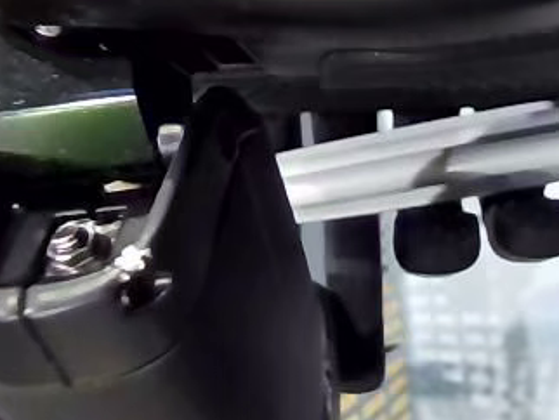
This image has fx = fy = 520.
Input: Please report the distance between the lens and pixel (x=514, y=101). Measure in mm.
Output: That's 86 millimetres.
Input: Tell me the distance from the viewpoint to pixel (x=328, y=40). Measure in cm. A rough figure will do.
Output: Roughly 6 centimetres from the viewpoint.
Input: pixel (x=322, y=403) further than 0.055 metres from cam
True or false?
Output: True.
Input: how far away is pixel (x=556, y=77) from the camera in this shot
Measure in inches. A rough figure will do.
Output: Around 3 inches.
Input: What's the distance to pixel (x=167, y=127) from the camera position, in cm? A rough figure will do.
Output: It's roughly 6 centimetres from the lens.
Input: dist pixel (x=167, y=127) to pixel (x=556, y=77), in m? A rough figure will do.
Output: 0.05 metres or so.
